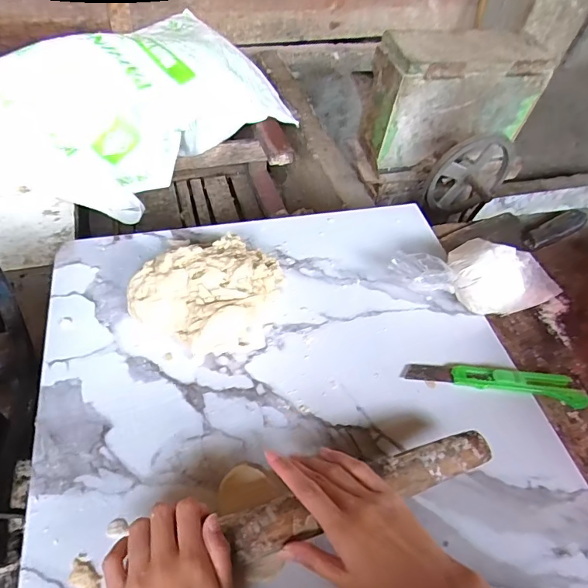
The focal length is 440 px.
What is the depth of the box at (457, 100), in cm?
95.3
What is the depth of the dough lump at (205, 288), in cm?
49.1
